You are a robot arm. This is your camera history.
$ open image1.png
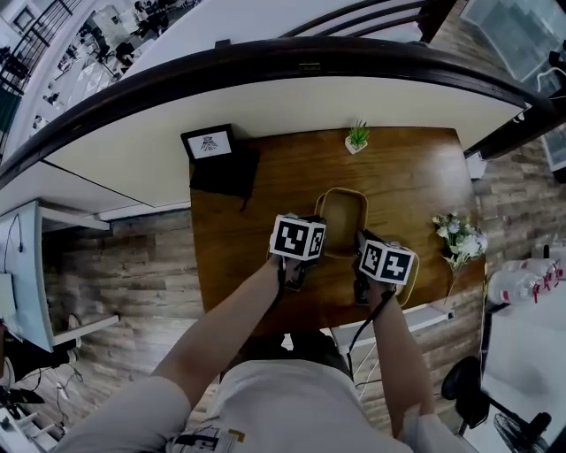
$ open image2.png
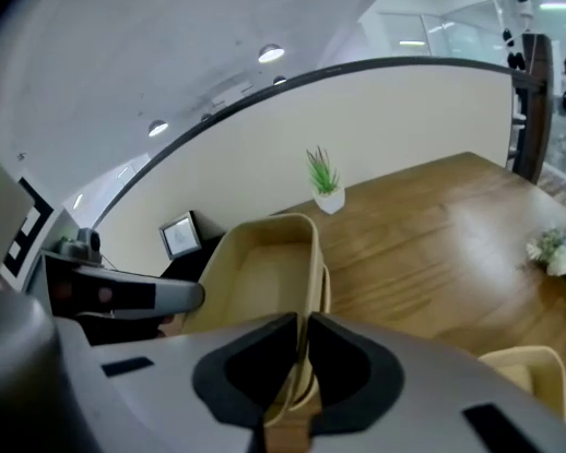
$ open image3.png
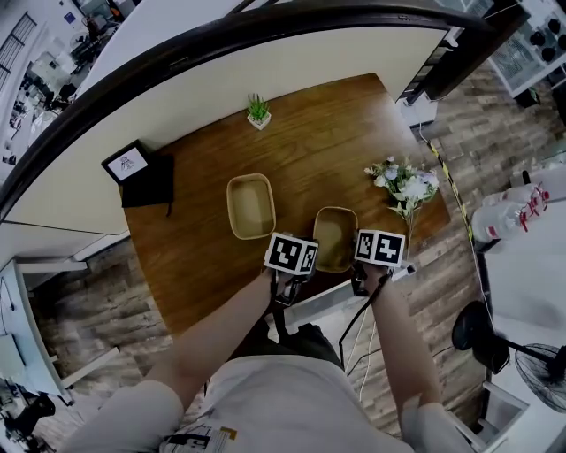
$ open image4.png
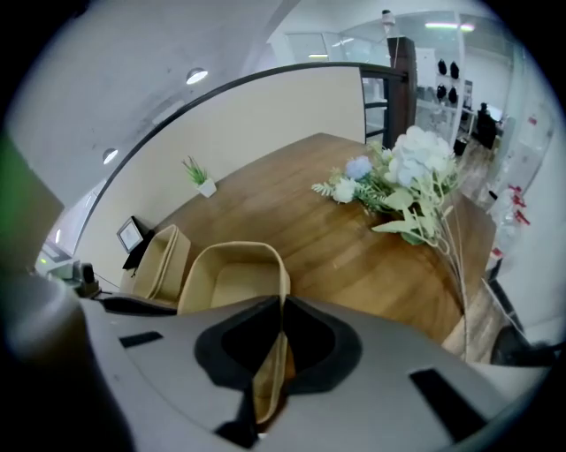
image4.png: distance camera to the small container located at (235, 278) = 5.9 inches
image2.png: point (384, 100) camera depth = 10.3 inches
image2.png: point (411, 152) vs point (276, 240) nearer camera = Point (276, 240)
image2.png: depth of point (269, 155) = 13.9 inches
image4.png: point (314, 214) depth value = 8.0 inches
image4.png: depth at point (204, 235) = 10.4 inches
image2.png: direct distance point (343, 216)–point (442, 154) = 13.7 inches
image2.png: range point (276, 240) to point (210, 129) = 12.3 inches
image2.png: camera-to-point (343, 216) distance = 12.0 inches
